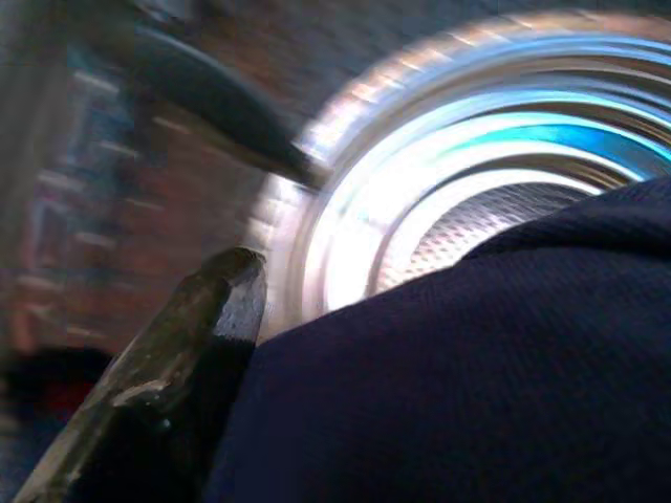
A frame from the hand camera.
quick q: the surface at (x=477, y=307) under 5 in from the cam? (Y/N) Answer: Y.
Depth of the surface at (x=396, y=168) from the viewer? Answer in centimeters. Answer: 52.8 cm.
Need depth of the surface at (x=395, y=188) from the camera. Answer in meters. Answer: 0.538 m.
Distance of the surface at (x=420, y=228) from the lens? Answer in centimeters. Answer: 51.0 cm.
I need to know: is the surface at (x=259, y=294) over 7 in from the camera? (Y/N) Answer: N.
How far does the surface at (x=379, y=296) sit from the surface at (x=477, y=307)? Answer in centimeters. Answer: 1.8 cm.
